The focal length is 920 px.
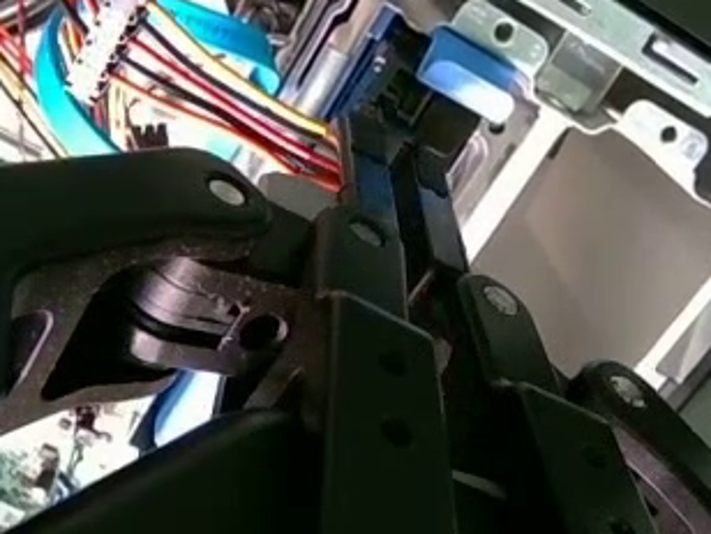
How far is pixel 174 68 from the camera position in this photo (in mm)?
161

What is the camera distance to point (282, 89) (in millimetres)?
206

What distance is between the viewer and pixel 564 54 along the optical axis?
164 millimetres

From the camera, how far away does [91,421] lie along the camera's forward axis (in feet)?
1.140

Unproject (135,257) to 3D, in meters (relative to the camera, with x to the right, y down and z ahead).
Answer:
(-0.023, -0.001, 0.097)

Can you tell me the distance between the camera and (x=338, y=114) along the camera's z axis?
16.6 centimetres

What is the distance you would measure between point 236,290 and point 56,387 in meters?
0.024

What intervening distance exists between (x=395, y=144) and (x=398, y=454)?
0.087 meters

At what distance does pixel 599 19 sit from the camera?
0.473 ft

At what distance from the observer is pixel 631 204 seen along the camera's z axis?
0.240m

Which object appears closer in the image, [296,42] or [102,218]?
[102,218]

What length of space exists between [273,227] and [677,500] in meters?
0.060

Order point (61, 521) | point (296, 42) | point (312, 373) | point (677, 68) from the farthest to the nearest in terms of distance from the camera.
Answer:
point (296, 42)
point (677, 68)
point (312, 373)
point (61, 521)

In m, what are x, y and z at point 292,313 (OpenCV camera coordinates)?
(-0.008, 0.006, 0.112)

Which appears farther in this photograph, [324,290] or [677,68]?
[677,68]

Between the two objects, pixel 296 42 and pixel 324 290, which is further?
pixel 296 42

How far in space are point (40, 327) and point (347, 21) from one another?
11.3 centimetres

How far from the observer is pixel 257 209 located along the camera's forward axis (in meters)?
0.111

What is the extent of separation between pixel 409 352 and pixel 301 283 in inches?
0.85

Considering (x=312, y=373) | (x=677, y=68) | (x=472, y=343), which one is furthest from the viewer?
(x=677, y=68)

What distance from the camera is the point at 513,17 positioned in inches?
6.06

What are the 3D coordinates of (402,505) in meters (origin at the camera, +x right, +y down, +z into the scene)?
(0.004, 0.020, 0.077)
